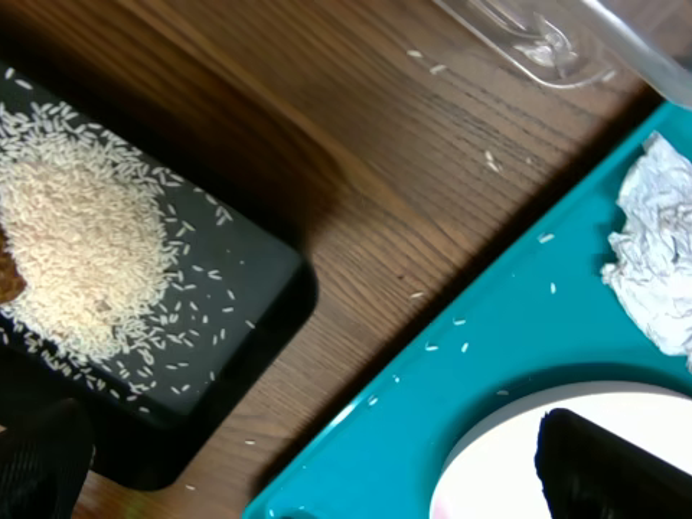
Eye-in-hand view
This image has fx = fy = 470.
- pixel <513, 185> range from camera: 22.5 centimetres
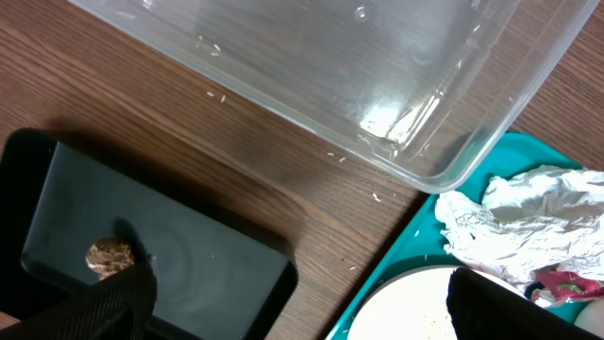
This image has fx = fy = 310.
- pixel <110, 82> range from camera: 27.7 centimetres
